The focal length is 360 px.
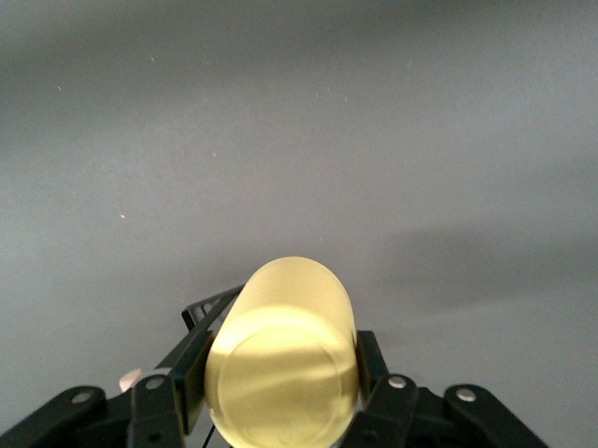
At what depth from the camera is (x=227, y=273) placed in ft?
1.275

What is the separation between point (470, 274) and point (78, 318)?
0.448 meters

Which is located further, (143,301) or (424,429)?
(143,301)

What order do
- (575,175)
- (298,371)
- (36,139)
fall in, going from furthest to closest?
(36,139), (575,175), (298,371)

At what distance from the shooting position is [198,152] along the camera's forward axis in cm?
36.7

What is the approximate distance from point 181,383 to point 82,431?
0.030 metres

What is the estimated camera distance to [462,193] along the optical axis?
0.331 m

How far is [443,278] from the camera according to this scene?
1.146ft

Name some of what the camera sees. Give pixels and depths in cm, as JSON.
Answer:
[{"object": "yellow cup", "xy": [282, 366], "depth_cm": 13.1}]

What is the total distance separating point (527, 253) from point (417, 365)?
0.154 meters

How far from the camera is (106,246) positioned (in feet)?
1.342

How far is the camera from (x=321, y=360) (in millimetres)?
130

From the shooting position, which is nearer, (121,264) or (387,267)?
(387,267)

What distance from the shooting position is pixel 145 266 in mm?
405

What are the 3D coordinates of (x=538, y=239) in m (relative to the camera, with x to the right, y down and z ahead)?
(0.216, 0.013, 0.327)

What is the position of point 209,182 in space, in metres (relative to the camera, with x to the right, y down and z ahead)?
(-0.094, -0.044, 0.372)

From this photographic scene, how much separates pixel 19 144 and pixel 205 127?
0.738 ft

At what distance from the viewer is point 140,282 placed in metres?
0.410
